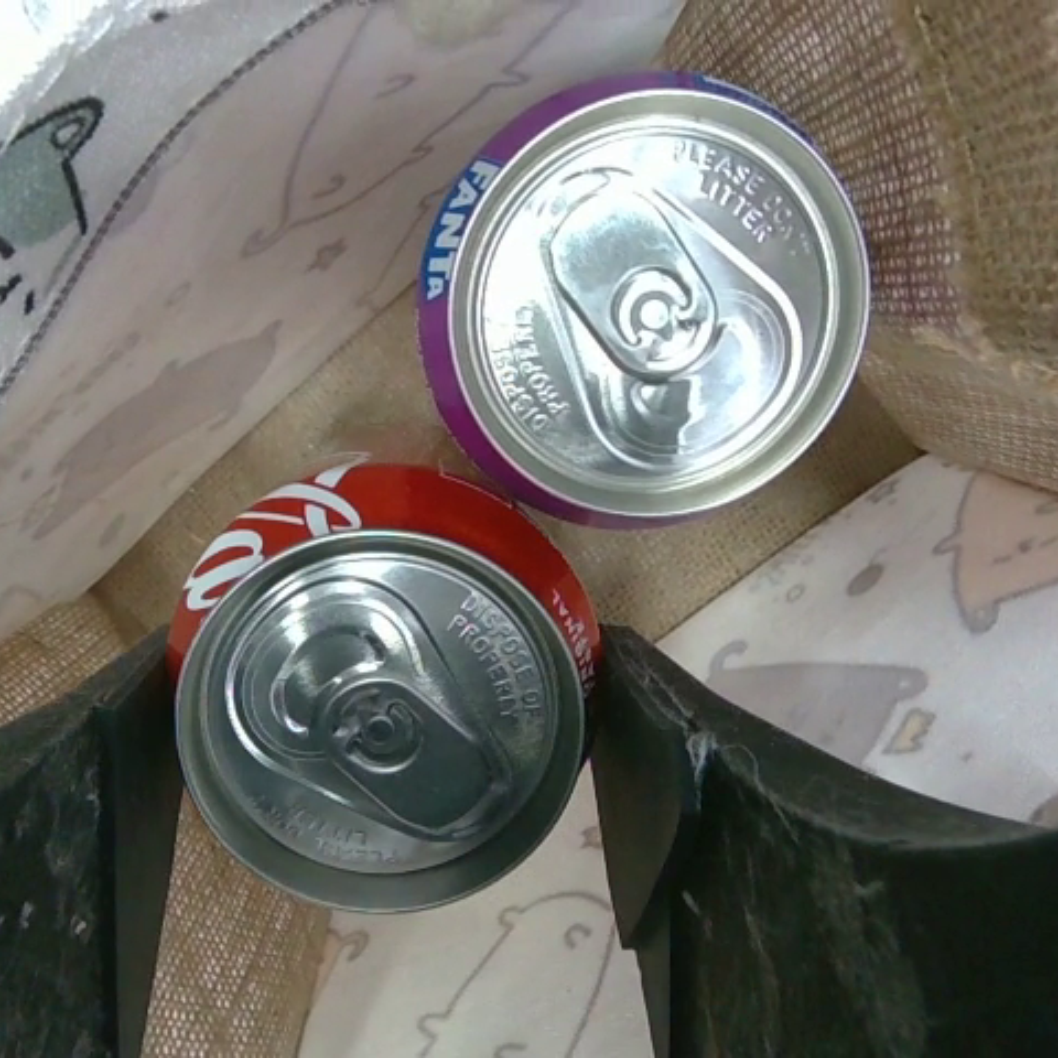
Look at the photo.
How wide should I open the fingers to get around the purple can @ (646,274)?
Maybe 5.7 centimetres.
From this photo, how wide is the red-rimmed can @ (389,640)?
It's about 5.8 centimetres across.
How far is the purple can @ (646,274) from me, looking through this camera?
Maybe 11.0 centimetres.
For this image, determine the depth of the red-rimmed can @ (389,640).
Roughly 11.2 centimetres from the viewpoint.
